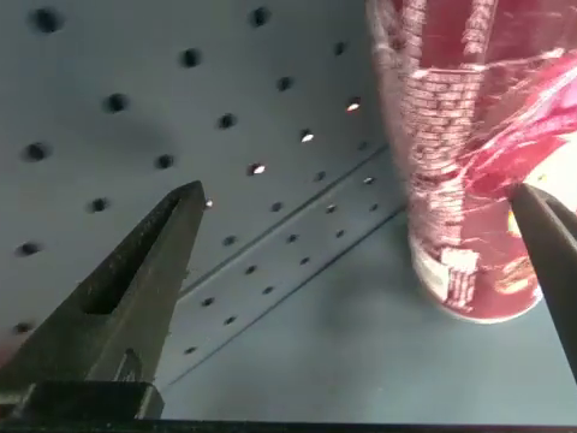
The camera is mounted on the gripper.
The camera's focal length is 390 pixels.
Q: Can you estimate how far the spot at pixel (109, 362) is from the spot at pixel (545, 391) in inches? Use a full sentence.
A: The spot at pixel (545, 391) and the spot at pixel (109, 362) sit about 6.6 in from each other.
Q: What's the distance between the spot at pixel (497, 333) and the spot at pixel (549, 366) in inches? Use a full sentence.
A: The distance separating the spot at pixel (497, 333) and the spot at pixel (549, 366) is roughly 0.9 in.
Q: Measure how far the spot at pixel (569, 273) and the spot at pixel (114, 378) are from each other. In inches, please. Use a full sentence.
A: In the real scene, the spot at pixel (569, 273) and the spot at pixel (114, 378) are separated by 3.9 in, point to point.
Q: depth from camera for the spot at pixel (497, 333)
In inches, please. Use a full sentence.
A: From where the picture was taken, the spot at pixel (497, 333) is about 6.8 in away.
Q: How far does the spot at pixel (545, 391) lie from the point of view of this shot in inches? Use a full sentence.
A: In this image, the depth of the spot at pixel (545, 391) is roughly 6.1 in.
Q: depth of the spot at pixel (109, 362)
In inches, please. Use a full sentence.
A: The image puts the spot at pixel (109, 362) at a depth of 3.0 in.
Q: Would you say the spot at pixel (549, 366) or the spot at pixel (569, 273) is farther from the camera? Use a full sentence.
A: Of the spot at pixel (549, 366) and the spot at pixel (569, 273), the one sitting further away is the spot at pixel (549, 366).
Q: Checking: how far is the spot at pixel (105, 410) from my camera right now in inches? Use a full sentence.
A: Along the camera's viewing axis, the spot at pixel (105, 410) is 2.5 in out.
